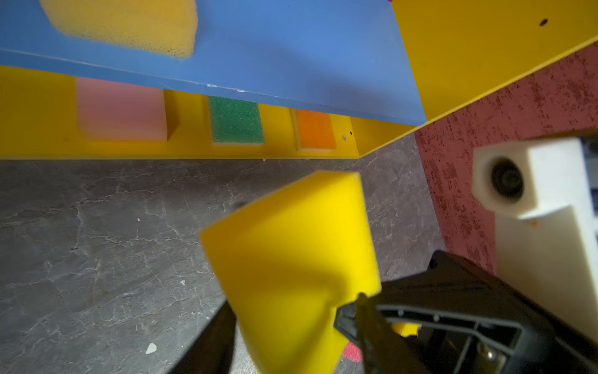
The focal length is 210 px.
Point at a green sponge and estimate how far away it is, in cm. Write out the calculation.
Location: (235, 121)
Opposite edges: (210, 120), (261, 120)
Span in the image = 261 - 210 = 51 px
Physical span ~ 6.6 cm
Depth = focal length * physical span / span in the image = 210 * 6.6 / 51 = 27.2 cm
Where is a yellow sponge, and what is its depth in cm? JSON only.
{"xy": [154, 26], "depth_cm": 12.0}
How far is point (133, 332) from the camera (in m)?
0.205
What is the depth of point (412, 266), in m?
0.439
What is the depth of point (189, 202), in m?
0.257
